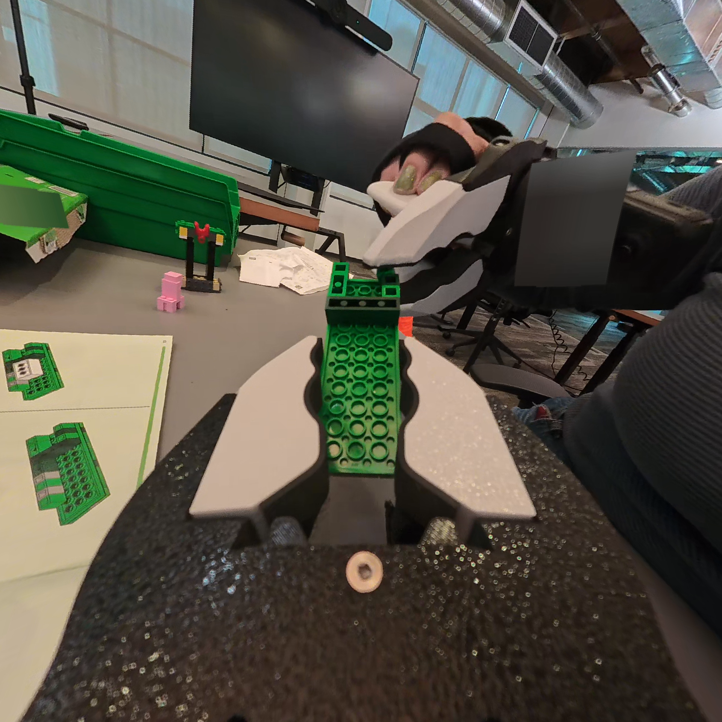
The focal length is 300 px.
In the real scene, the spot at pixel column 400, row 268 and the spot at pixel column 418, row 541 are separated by 16.6 centimeters, point to point.
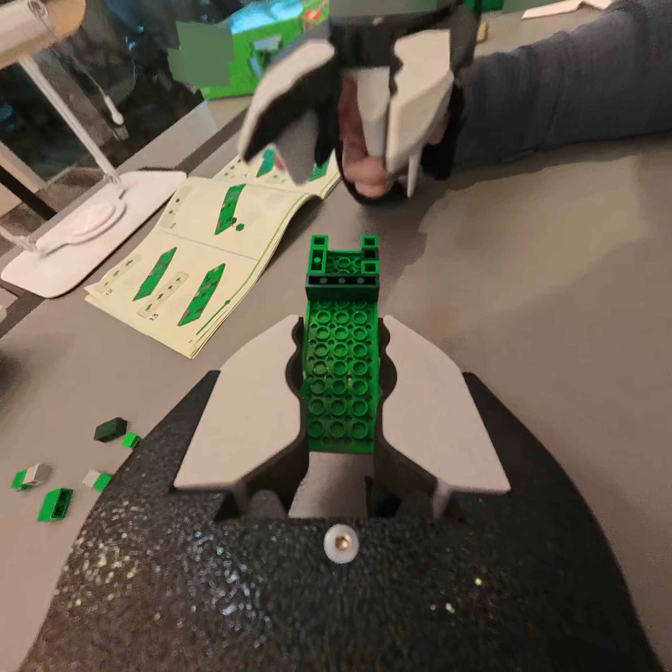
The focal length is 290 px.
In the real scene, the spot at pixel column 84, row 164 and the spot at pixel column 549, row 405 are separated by 405.8 centimeters, point to point.
